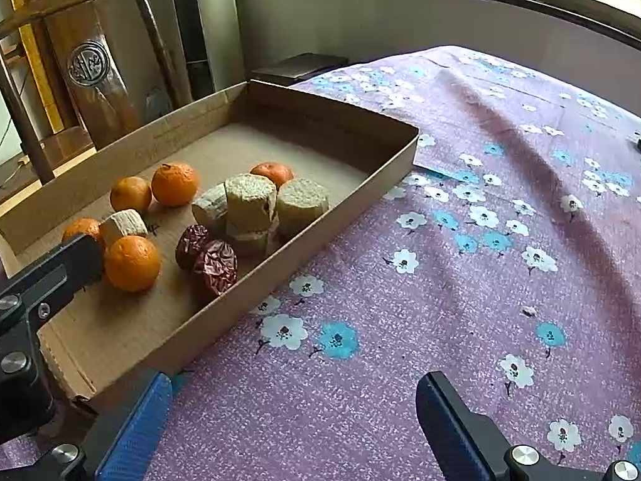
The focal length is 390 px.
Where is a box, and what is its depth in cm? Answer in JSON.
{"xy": [348, 148], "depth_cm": 33.6}
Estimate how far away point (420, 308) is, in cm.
21.4
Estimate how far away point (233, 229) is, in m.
0.24
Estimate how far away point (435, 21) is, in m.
1.14
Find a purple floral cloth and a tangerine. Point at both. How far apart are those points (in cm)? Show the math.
Purple floral cloth: pixel (592, 307), depth ~ 19.5 cm
Tangerine: pixel (132, 261), depth ~ 21.4 cm
Offset across the image ~ 29.2 cm
Depth offset = 21.4 - 19.5 = 1.9 cm
Straight-line distance = sqrt(offset across the image**2 + depth offset**2) = sqrt(29.2**2 + 1.9**2) = 29.3 cm
